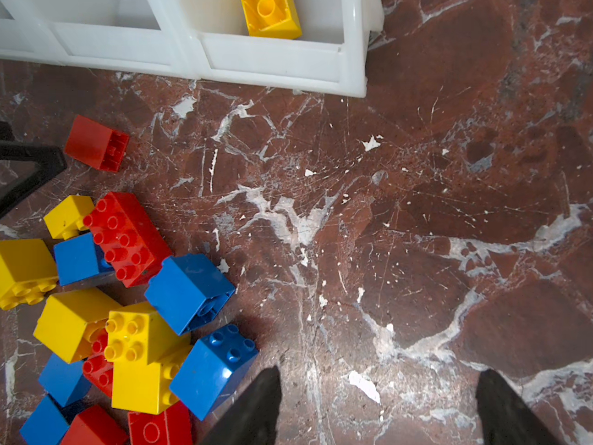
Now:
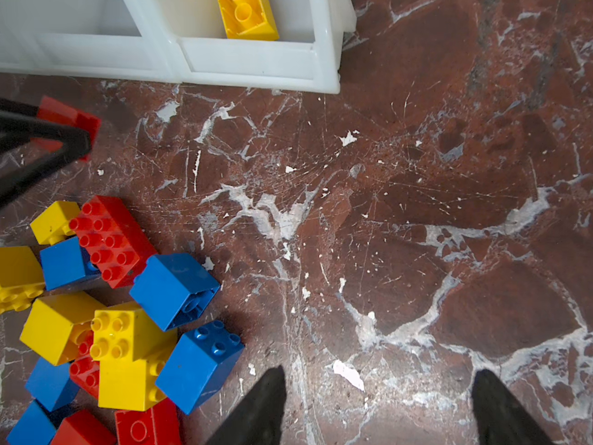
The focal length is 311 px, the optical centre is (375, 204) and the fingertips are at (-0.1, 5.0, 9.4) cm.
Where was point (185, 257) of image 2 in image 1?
[200, 258]
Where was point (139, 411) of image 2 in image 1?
[152, 414]
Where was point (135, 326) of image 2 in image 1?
[150, 329]
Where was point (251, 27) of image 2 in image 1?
[274, 23]
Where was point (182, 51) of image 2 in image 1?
[203, 46]
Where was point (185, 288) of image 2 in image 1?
[200, 292]
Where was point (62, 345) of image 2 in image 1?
[75, 343]
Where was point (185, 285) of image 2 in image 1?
[200, 288]
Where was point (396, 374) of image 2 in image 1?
[413, 389]
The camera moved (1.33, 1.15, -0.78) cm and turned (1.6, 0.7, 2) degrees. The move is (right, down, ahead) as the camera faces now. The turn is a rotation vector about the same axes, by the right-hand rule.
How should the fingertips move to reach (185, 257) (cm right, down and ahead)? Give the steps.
Match in image 1: (200, 258)
Lens distortion: small
With the camera's turn undone = (200, 258) rotated by (-1.6, -0.7, -2) degrees = (196, 274)
Parallax in y = 274 − 257 = 17 px
Pixels from centre = 274 − 204 = 70 px
Depth = (focal length × move down − pixels from centre × move ahead) ÷ parallax = (311 × 1.15 − 70 × (-0.78)) ÷ 17 = (357.65 − (-54.6)) ÷ 17 = 412.25 ÷ 17 = 24.2 cm
Right of the camera ≈ -14.7 cm
Down from the camera ≈ 3.8 cm
Offset = (right, down, depth) − fingertips = (-14.7, 3.8, 24.2) − (-0.1, 5.0, 9.4) = (-14.6, -1.2, 14.8) cm
Would closing now pinch that exact spot? no
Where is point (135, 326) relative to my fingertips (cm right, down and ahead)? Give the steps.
Match in image 1: (150, 329)
Lens distortion: small
With the camera's turn undone = (150, 329) rotated by (-1.6, -0.7, -2) degrees = (146, 348)
Parallax in y = 348 − 326 = 22 px
Pixels from centre = 348 − 204 = 144 px
Depth = (focal length × move down − pixels from centre × move ahead) ÷ parallax = (311 × 1.15 − 144 × (-0.78)) ÷ 22 = (357.65 − (-112.32)) ÷ 22 = 469.97 ÷ 22 = 21.4 cm
Right of the camera ≈ -16.5 cm
Down from the camera ≈ 7.9 cm
Offset = (right, down, depth) − fingertips = (-16.5, 7.9, 21.4) − (-0.1, 5.0, 9.4) = (-16.4, 2.9, 12.0) cm
Would closing now pinch that exact spot? no
